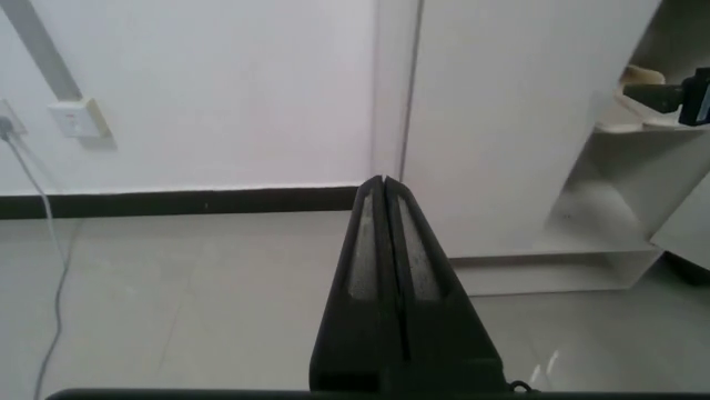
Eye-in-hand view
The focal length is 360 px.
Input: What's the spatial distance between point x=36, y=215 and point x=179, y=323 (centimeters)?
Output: 43.9
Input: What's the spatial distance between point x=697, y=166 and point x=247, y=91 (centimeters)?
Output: 71.1
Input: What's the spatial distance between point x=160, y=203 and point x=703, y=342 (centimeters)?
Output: 108.6
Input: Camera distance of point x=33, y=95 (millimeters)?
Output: 619
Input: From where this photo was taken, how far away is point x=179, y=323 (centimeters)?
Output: 64.6
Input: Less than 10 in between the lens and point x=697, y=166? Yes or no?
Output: no
